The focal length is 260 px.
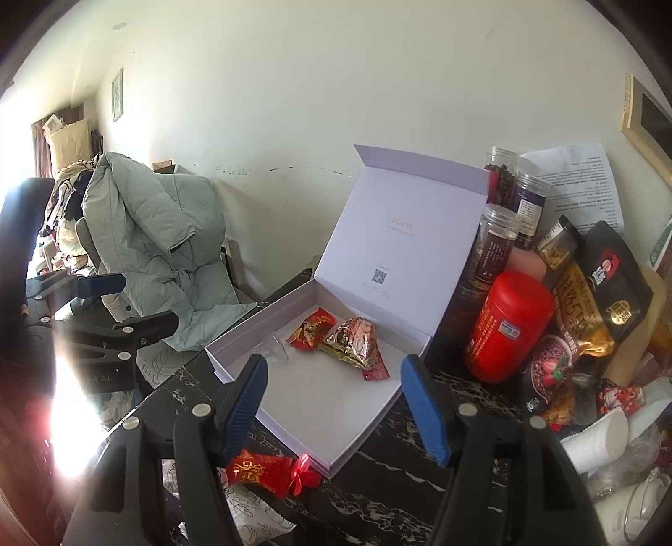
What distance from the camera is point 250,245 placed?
0.862m

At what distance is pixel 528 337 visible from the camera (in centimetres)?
26.3

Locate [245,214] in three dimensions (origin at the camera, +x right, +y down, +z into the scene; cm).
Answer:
(-29.2, -25.2, 79.7)

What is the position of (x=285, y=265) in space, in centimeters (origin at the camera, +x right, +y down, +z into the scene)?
(-15.5, -8.0, 81.5)

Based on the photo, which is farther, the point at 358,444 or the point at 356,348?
the point at 356,348

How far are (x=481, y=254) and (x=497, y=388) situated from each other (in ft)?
0.692

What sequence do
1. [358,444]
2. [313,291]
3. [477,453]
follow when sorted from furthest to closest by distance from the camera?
1. [313,291]
2. [358,444]
3. [477,453]

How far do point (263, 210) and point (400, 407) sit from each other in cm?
66.7

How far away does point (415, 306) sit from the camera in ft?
1.174

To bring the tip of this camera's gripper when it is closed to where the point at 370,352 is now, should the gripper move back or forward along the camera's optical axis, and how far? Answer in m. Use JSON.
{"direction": "forward", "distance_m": 0.206}

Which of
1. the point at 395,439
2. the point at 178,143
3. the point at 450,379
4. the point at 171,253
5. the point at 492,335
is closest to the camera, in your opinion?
the point at 395,439

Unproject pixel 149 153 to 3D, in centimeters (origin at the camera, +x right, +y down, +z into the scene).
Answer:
(-100.7, -75.2, 99.0)

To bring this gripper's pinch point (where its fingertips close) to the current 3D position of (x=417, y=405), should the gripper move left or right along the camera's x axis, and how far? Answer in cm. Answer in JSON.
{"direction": "right", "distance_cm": 3.2}

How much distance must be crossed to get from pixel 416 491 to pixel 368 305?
276 mm

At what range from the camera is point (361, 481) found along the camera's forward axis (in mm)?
235

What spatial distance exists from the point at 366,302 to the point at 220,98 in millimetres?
791

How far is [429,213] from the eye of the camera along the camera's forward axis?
0.362m

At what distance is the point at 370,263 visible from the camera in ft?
1.314

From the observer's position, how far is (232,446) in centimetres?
6.7

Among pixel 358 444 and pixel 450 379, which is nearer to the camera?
pixel 358 444

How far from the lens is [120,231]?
1.748 feet

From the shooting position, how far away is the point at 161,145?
89.9 cm

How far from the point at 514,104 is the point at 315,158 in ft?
1.522

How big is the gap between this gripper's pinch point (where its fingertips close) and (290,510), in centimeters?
22.0

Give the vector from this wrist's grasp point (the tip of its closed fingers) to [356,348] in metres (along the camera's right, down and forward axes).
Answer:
(0.030, 0.043, 0.220)

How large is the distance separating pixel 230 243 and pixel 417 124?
2.537 ft
